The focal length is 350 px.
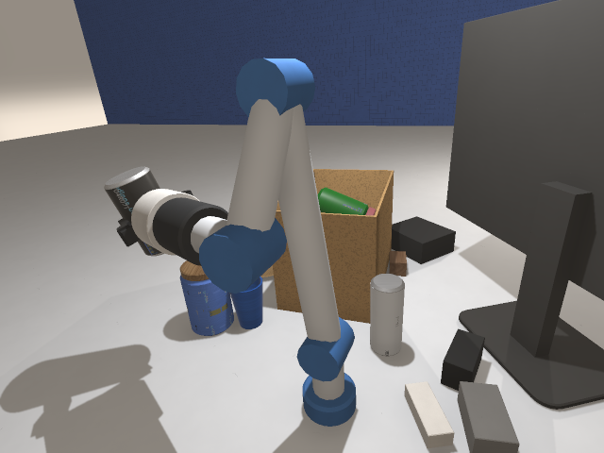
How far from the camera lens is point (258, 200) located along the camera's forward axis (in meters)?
0.325

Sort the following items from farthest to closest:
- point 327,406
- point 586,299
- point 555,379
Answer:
point 586,299 → point 555,379 → point 327,406

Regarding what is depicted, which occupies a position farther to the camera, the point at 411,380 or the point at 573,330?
the point at 573,330

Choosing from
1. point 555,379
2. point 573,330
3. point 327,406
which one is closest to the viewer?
point 327,406

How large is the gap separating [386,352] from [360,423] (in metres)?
0.133

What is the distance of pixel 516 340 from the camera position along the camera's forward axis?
23.44 inches

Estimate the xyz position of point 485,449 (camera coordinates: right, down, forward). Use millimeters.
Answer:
(219, 266, 422)

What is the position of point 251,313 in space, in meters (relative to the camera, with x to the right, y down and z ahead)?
(-0.095, 0.164, 0.666)

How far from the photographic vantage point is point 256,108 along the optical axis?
0.342 meters

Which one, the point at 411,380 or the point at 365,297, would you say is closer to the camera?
the point at 411,380

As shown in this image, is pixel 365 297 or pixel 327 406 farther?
pixel 365 297

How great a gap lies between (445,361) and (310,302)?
24.3 centimetres

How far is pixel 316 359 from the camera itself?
0.448 meters

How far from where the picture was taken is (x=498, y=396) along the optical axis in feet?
1.532

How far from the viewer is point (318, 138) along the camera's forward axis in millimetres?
2622

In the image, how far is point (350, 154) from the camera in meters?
2.048

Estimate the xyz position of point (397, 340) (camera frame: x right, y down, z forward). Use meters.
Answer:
(0.158, 0.187, 0.584)

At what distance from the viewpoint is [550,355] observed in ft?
1.843

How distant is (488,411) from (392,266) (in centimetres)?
39.5

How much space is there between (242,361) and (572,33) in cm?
67.6

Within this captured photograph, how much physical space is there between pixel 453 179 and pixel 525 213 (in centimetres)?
20.4

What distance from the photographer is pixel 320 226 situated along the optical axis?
1.330 ft

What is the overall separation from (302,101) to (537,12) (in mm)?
402
